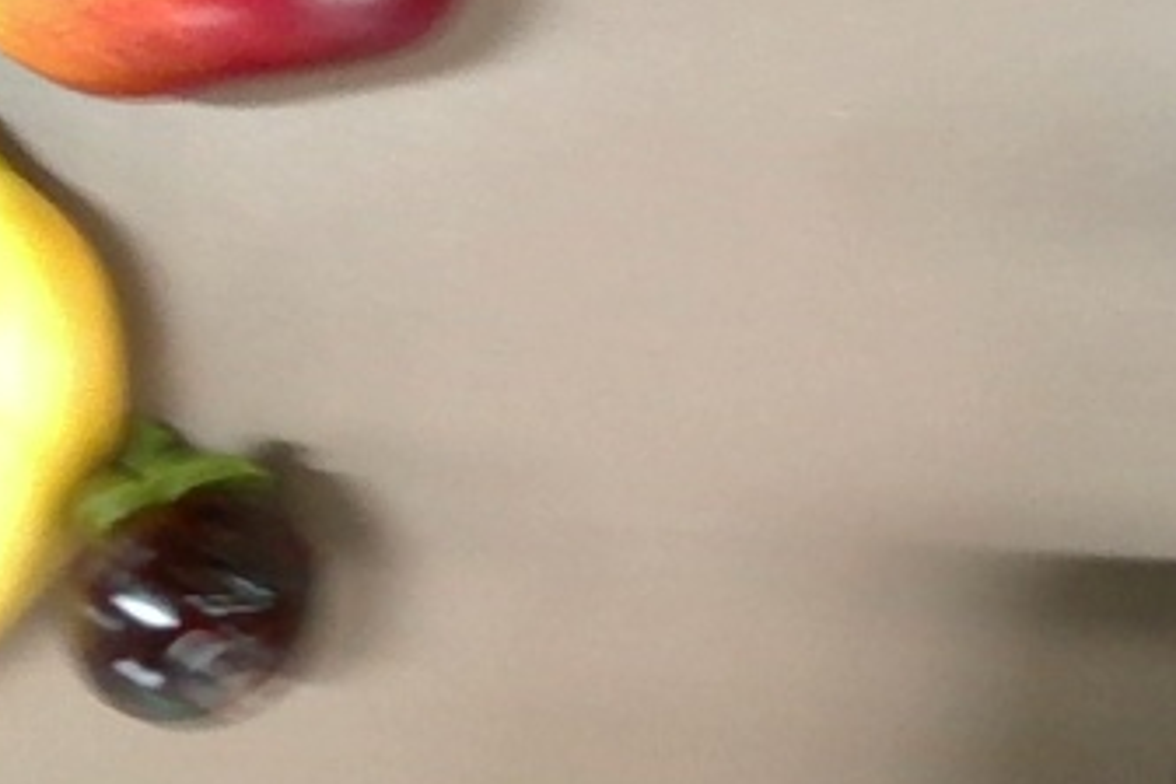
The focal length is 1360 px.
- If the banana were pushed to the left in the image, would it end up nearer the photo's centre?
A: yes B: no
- B: no
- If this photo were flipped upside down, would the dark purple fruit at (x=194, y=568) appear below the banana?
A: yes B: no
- B: no
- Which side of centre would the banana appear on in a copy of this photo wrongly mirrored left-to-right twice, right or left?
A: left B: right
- A: left
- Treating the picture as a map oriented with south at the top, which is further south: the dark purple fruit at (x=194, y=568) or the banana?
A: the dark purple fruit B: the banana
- B: the banana
